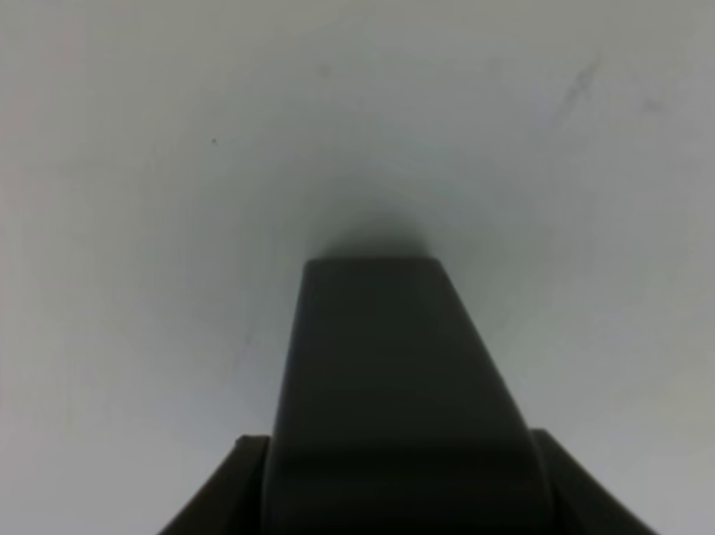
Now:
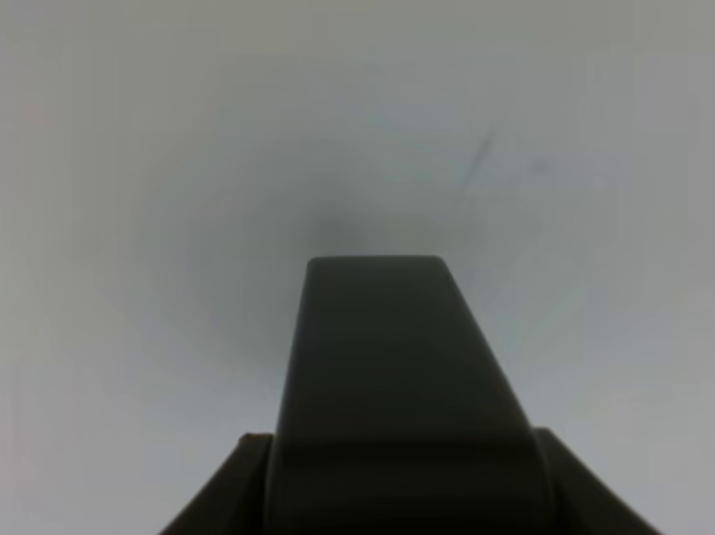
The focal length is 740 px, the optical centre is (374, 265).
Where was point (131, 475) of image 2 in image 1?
[132, 444]
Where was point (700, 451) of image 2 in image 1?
out of view
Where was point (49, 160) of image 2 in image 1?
[46, 70]
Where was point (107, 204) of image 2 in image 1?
[114, 128]
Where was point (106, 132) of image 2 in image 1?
[115, 39]
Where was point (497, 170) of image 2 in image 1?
[586, 114]
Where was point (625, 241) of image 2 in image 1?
out of view
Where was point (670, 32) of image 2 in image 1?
out of view
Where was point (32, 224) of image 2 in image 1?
[24, 147]
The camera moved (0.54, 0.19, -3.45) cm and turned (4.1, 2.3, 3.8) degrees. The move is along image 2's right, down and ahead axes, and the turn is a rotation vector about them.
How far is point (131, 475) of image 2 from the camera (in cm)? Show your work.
Match in image 1: (132, 444)
Lens distortion: small
Corrected for the turn = (132, 444) rotated by (-4.1, -2.3, -3.8) degrees = (108, 521)
Shift in y = 521 - 475 = 46 px
Pixels from centre = 521 - 265 = 256 px
Depth = (focal length · move down - pixels from centre · move ahead) / shift = (740 · 0.19 - 256 · (-3.45)) / 46 = (140.6 - (-883.2)) / 46 = 1023.8 / 46 = 22.3 cm
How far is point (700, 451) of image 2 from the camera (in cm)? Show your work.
Match in image 1: out of view, so can't triangulate
Depth by eye ≈ 24.6 cm
